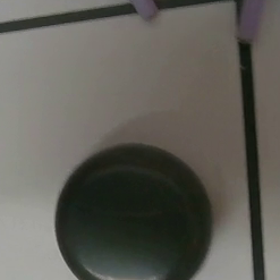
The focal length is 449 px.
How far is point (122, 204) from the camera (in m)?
0.137
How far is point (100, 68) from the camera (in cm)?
15.0
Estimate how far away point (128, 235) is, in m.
0.137
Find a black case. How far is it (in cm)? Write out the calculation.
Location: (134, 221)
Opposite edges: (54, 222), (212, 222)
Size in the image = 212 − 54 = 158 px
Physical size ≈ 4.8 cm
Depth = focal length × physical size ÷ size in the image = 449 × 4.8 ÷ 158 = 13.6 cm
